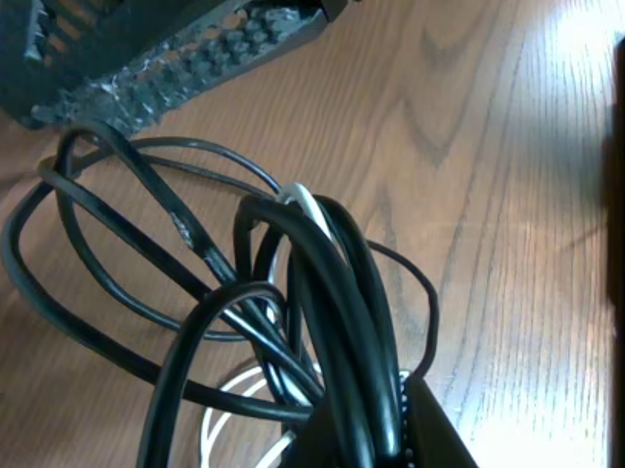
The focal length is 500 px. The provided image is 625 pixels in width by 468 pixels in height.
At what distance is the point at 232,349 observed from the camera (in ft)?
0.980

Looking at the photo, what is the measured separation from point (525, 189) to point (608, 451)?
7.80 inches

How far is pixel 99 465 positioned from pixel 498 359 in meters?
0.241

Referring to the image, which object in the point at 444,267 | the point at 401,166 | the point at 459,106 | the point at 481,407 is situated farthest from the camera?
the point at 459,106

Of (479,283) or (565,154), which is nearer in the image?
(479,283)

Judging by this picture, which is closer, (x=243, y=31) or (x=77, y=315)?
(x=243, y=31)

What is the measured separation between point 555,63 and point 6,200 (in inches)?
17.45

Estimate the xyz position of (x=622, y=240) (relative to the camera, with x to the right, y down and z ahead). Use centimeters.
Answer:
(25.3, 0.5, 37.7)

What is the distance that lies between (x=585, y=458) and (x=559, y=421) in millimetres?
29

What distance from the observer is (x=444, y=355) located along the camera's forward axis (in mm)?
320

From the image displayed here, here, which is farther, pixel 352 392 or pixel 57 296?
pixel 57 296

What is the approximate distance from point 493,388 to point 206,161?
9.50 inches

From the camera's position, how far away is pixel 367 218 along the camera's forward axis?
13.60 inches

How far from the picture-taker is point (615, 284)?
0.364 meters

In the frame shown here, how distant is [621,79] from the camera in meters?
0.451

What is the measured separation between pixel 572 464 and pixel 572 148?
0.253m

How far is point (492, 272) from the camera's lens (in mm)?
348

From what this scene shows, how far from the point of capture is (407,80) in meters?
0.395

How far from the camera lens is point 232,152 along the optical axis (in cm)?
34.0

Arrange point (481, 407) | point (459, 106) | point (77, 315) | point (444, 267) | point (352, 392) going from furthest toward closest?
point (459, 106), point (444, 267), point (481, 407), point (77, 315), point (352, 392)

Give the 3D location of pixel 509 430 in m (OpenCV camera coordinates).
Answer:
(0.127, 0.128, 0.310)

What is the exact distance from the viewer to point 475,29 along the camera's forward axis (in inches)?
17.01

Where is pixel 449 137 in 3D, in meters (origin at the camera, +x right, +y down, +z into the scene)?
(0.108, -0.077, 0.384)
